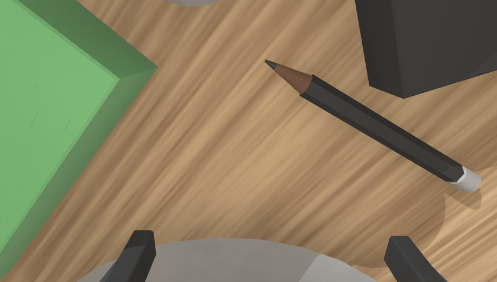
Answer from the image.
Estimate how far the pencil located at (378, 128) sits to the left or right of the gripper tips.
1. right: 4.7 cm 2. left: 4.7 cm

1

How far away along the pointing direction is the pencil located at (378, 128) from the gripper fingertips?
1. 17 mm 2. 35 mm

2

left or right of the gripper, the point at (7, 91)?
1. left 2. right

1

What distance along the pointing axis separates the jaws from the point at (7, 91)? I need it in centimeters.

0.6 cm

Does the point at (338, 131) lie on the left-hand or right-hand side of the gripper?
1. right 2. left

1

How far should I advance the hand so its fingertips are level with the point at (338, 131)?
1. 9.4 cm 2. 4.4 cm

2

